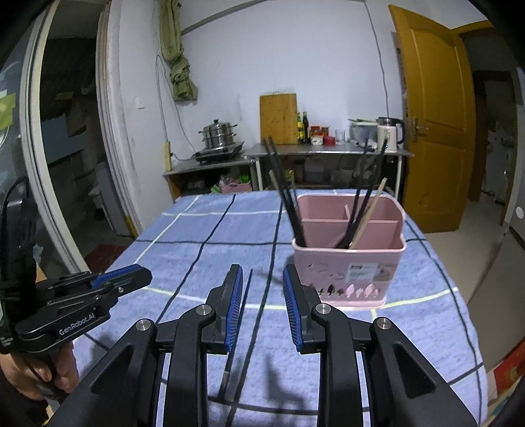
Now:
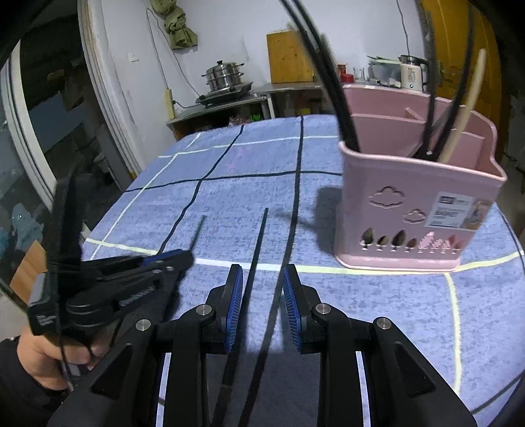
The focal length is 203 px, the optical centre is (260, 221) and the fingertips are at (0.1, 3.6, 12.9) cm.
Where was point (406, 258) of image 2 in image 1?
[340, 300]
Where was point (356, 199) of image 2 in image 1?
[301, 269]
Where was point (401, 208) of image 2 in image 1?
[328, 272]
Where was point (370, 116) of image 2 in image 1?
[313, 220]
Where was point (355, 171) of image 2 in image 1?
[299, 256]
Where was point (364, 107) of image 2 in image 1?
[314, 209]
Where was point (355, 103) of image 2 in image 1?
[308, 206]
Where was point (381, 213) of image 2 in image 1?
[316, 275]
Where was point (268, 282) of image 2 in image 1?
[252, 314]
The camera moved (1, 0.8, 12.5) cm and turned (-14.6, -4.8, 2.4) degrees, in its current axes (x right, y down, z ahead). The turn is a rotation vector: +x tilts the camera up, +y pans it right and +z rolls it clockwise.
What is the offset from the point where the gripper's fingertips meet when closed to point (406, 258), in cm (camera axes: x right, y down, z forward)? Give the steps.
In image 1: (340, 300)
Lens distortion: too large to triangulate
Depth ≈ 14.4 cm
Right of the camera ≈ 13.0 cm
Down from the camera ≈ 3.3 cm
From the fingertips = (right, down, depth) - fingertips = (13.0, 3.3, 14.4) - (0.1, 3.6, 12.9) = (12.9, -0.3, 1.5) cm
Would the fingertips close on that exact spot? no
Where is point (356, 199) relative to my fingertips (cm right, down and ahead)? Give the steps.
In image 1: (301, 269)
Lens distortion: too large to triangulate
Depth ≈ 12.5 cm
Right of the camera ≈ 6.4 cm
Down from the camera ≈ -1.5 cm
From the fingertips = (right, down, depth) - fingertips = (6.4, -1.5, 12.5) - (0.1, 3.6, 12.9) = (6.3, -5.1, -0.4) cm
Would the fingertips close on that exact spot? no
